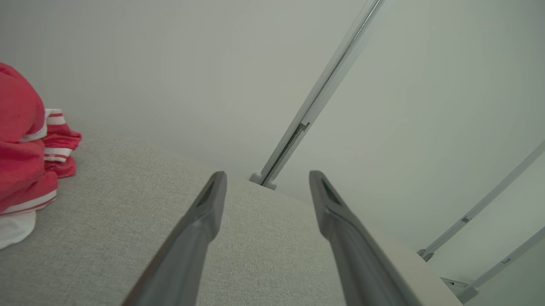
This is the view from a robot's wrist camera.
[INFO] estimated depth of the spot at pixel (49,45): 548 mm.
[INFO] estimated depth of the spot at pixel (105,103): 642 mm.
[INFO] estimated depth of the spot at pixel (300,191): 874 mm.
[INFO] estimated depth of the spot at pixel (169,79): 633 mm.
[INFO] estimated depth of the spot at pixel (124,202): 257 mm.
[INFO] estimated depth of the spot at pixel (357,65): 660 mm.
